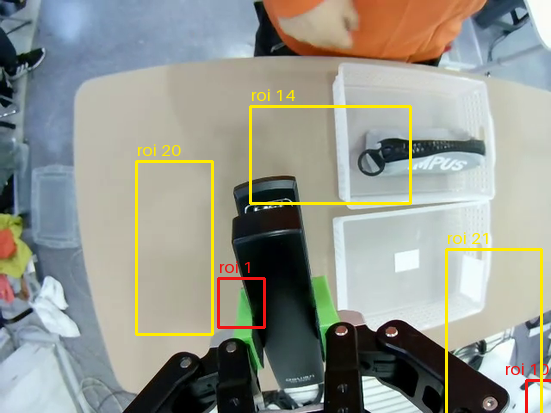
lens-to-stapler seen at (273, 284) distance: 0.120 m
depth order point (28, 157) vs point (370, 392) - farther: Point (28, 157)
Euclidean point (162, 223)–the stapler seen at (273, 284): 0.406 m
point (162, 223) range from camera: 0.483 m
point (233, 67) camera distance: 0.466 m
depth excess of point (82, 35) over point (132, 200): 0.721 m
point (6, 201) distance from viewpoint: 1.126 m
